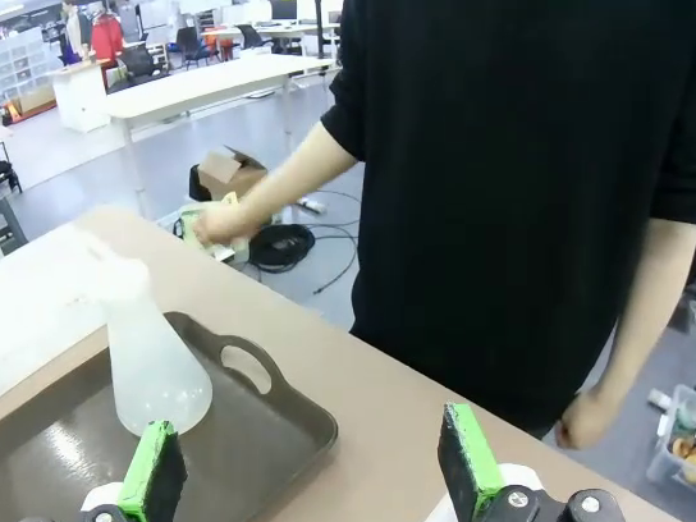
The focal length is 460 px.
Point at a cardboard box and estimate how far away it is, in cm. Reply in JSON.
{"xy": [234, 172], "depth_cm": 221.3}
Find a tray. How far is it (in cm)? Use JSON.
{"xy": [64, 445], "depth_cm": 44.1}
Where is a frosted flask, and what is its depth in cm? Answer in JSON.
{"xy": [161, 381], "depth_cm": 41.3}
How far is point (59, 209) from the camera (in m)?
2.994
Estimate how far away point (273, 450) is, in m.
0.430
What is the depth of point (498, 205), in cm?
39.6
